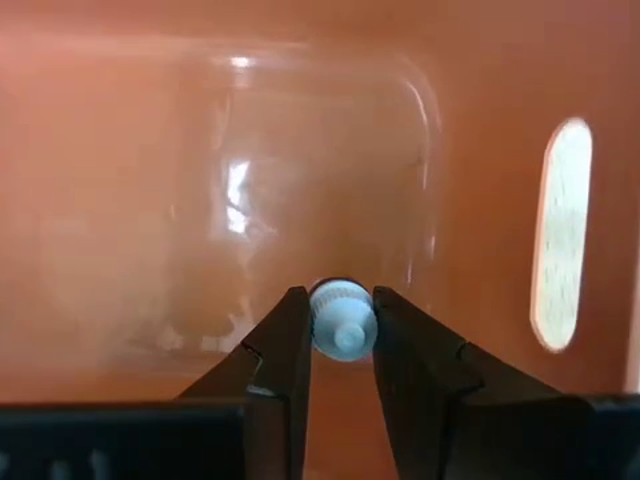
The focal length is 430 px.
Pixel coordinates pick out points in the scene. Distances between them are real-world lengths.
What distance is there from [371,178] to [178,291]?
7.6 cm

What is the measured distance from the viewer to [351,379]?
14.5 centimetres

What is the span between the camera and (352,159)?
5.76 inches

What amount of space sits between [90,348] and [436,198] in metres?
0.129

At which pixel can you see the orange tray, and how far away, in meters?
(83, 80), 0.143 meters

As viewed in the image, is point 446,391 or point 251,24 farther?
point 251,24

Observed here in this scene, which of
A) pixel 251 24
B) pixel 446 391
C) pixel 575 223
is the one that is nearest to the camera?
pixel 446 391

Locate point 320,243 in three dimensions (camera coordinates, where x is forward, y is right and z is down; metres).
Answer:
(0.148, 0.000, 0.001)

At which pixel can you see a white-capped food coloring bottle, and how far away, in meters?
(338, 318), 0.094 meters

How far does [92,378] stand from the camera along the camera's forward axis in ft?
0.474

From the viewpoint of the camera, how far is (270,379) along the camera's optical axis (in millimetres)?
63

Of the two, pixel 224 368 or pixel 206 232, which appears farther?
pixel 206 232

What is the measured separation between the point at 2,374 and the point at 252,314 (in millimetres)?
87

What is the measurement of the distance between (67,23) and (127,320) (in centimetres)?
9.7

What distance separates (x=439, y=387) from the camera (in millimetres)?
67

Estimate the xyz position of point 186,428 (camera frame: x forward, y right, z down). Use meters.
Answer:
(0.035, -0.011, 0.015)

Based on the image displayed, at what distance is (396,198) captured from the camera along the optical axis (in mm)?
147

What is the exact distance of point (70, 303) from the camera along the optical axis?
14.6 centimetres

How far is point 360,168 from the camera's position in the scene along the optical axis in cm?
14.7
